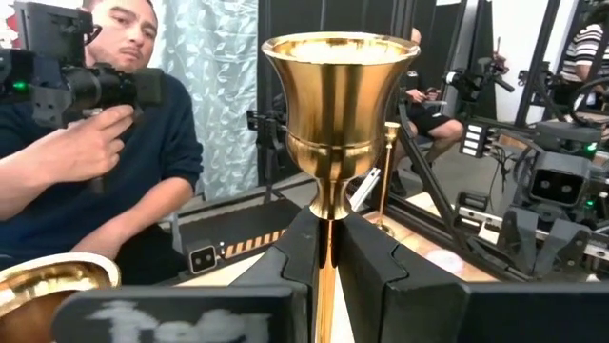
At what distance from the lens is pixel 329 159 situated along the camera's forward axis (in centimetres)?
7.0

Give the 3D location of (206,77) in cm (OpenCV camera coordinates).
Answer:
(-62.6, -62.1, 204.2)

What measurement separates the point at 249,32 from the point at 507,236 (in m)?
2.099

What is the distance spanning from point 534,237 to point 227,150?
219.6 cm

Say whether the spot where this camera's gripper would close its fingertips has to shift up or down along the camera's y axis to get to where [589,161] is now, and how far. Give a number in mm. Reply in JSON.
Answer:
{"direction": "up", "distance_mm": 30}

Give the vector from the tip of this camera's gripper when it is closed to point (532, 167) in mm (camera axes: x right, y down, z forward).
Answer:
(256, -23, 243)

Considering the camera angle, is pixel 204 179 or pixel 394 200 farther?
pixel 204 179

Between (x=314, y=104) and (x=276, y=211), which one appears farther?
(x=276, y=211)

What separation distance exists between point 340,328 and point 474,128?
1538 millimetres

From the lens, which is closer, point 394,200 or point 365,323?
point 365,323

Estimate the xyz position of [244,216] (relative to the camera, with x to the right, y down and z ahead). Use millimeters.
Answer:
(-438, 344, 2361)

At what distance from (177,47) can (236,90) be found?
1.554 feet

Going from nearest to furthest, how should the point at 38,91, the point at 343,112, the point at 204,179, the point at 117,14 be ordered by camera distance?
1. the point at 343,112
2. the point at 38,91
3. the point at 117,14
4. the point at 204,179

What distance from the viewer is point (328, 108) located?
0.064 meters

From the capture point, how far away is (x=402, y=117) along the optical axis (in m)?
0.633

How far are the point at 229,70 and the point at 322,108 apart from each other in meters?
2.213

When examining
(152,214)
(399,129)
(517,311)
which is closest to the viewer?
(517,311)

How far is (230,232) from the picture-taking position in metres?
2.157

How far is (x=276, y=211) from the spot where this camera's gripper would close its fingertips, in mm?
2368

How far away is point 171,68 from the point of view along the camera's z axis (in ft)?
6.219

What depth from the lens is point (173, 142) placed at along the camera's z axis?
929 mm

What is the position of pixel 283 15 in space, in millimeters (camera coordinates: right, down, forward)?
(-129, -1095, 2166)

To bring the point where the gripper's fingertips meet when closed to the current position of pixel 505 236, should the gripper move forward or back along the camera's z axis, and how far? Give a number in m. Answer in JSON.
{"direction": "forward", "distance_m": 0.234}

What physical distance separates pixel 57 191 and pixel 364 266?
88.3 centimetres

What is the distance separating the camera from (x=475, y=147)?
1.639 meters

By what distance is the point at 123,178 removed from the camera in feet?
2.704

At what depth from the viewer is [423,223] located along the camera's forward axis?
2.318 feet
